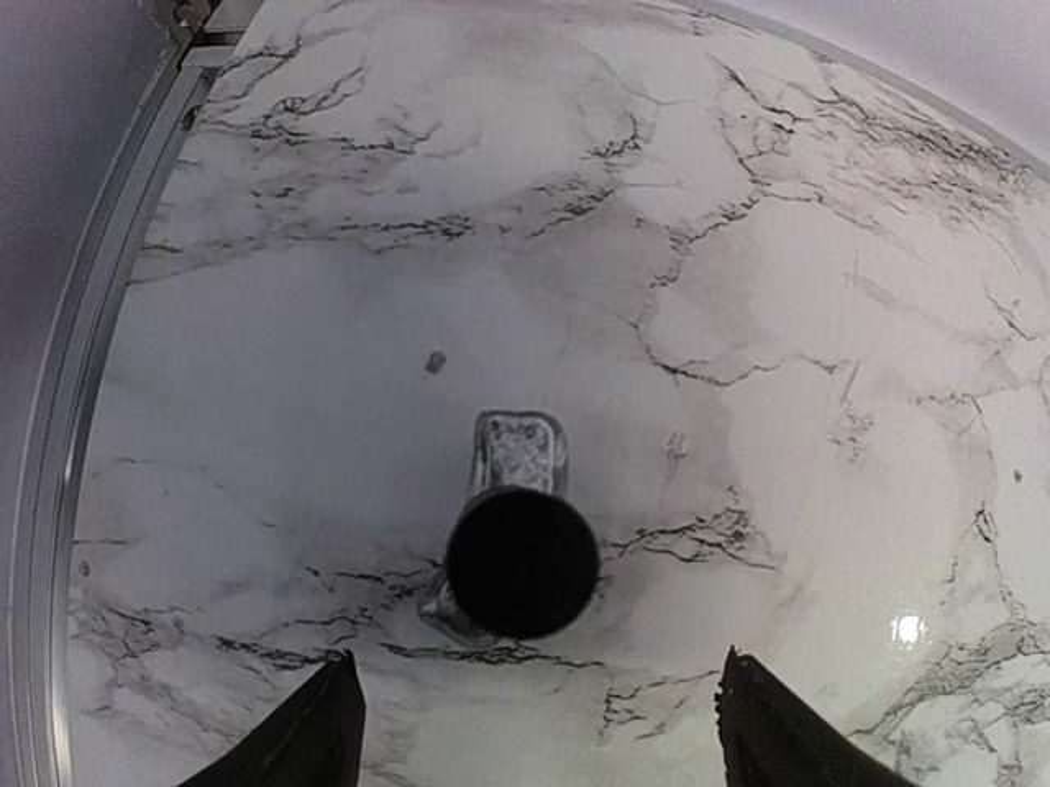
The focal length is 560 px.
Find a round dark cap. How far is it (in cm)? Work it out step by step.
Location: (522, 566)
Endpoints: (454, 529), (591, 597)
Size in the image = sqrt((591 - 454)^2 + (597 - 529)^2) = 153 px
True size: about 1.4 cm
Distance from the camera = focal length * true size / size in the image = 560 * 1.4 / 153 = 5.1 cm
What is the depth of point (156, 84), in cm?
14.9
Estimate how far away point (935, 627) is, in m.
0.121
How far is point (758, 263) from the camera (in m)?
0.132
